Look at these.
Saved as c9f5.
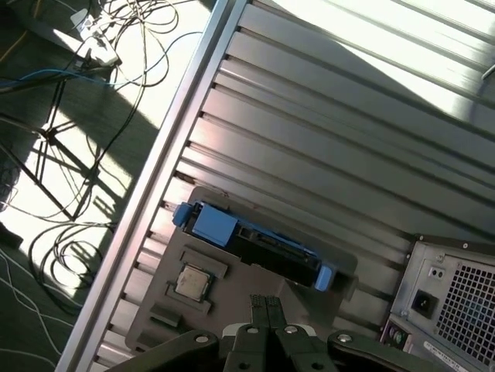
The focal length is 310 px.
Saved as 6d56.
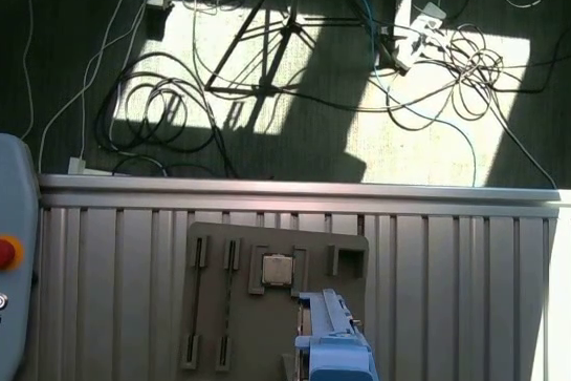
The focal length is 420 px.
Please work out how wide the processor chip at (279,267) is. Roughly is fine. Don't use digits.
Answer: Thirty-five millimetres.
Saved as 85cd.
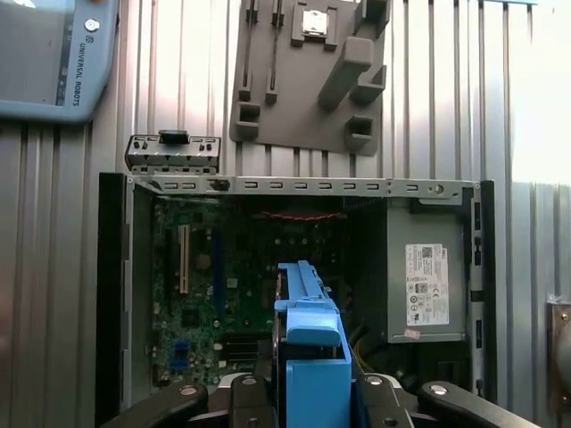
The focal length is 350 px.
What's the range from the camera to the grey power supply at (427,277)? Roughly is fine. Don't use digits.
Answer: Three hundred thirty-eight millimetres.
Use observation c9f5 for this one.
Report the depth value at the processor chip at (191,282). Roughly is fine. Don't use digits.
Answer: Three hundred forty-nine millimetres.
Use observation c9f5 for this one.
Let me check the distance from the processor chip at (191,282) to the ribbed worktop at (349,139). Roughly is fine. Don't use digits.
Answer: Two hundred fifty-seven millimetres.
